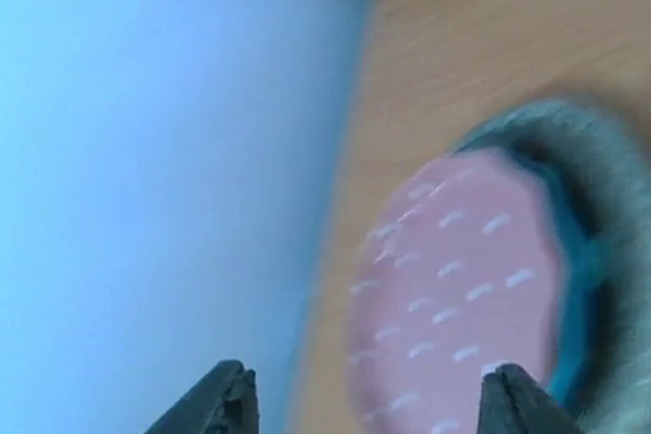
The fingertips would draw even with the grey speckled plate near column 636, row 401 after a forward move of 16.8 centimeters.
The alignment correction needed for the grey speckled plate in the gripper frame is 12.9 centimeters to the right and 18.6 centimeters down.
